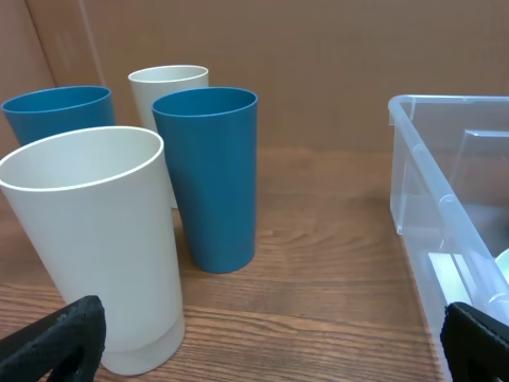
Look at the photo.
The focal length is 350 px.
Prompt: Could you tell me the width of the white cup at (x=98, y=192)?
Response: 7.7 cm.

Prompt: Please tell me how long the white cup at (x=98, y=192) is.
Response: 17.5 cm.

